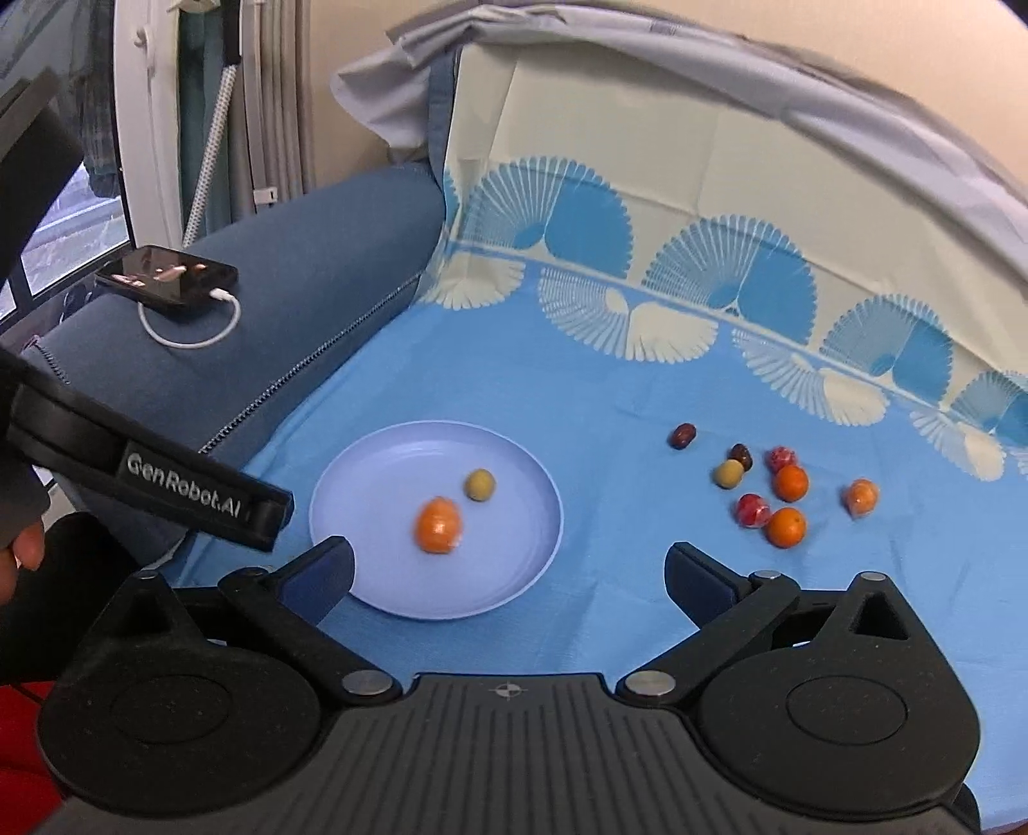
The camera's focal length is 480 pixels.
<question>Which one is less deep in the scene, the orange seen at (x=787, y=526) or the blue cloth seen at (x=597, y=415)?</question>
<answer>The orange.</answer>
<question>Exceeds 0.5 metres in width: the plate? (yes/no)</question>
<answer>No.</answer>
